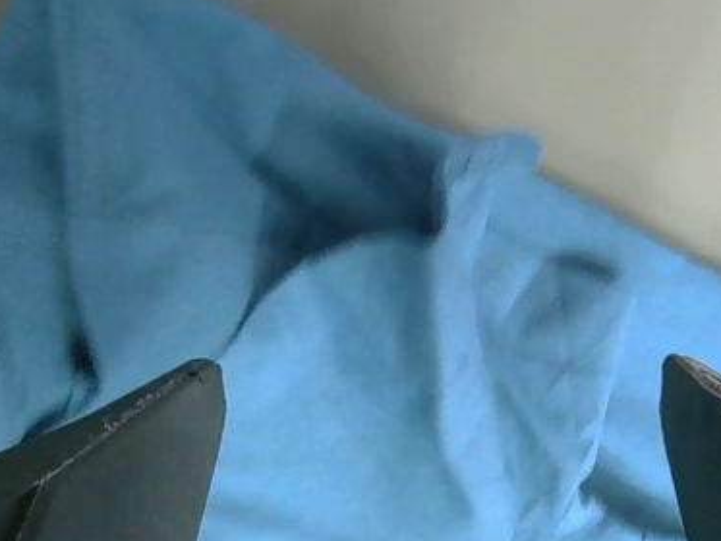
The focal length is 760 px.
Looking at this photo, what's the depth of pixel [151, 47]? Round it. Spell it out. twenty centimetres
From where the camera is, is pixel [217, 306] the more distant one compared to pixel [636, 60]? no
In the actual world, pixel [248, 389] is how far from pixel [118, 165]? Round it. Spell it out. seven centimetres
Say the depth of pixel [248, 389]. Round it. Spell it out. twenty-two centimetres
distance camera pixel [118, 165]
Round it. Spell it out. twenty centimetres
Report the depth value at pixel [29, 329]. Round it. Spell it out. twenty centimetres
